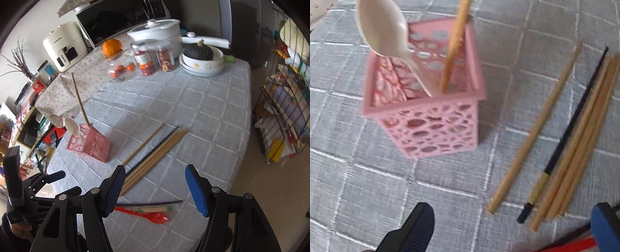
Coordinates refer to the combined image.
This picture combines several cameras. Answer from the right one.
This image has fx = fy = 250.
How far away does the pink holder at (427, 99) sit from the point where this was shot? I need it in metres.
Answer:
0.143m
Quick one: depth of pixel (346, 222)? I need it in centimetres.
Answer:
20.7cm
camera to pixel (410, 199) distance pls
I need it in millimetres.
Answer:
215mm
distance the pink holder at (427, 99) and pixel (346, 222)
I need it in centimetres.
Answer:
15.6cm
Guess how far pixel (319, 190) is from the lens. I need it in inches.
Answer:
8.7in
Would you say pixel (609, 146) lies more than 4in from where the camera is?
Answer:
yes
